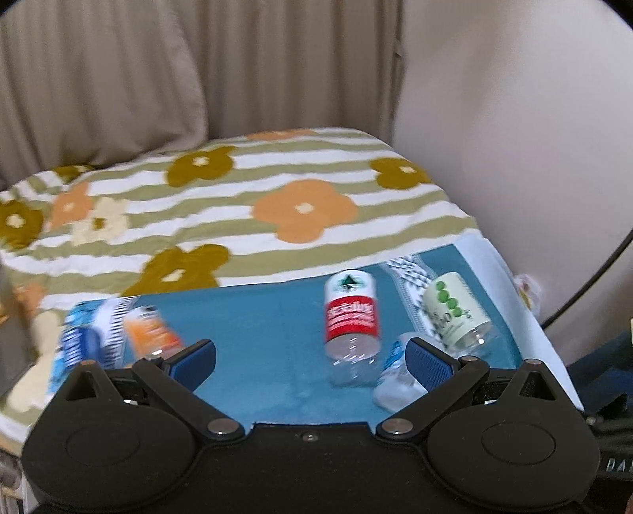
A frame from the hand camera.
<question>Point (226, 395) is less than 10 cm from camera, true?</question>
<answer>no</answer>
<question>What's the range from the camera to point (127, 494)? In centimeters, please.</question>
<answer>3.4 cm</answer>
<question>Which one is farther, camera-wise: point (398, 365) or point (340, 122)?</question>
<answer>point (340, 122)</answer>
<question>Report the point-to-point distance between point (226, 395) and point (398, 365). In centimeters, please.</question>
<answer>19.0 cm</answer>
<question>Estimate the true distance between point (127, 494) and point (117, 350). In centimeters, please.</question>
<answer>37.6 cm</answer>
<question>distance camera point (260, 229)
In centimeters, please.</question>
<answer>76.9 cm</answer>
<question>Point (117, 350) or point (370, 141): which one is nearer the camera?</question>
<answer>point (117, 350)</answer>
